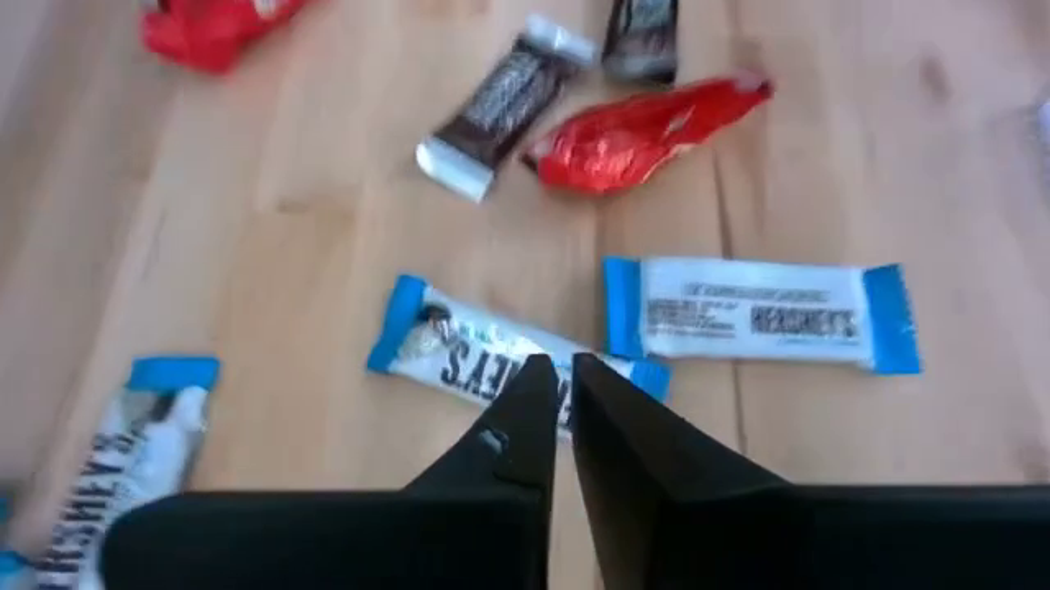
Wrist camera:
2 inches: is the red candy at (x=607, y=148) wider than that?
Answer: Nope.
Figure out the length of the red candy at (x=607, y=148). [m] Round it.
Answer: Maybe 0.07 meters.
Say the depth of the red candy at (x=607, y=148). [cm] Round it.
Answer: 18 centimeters.
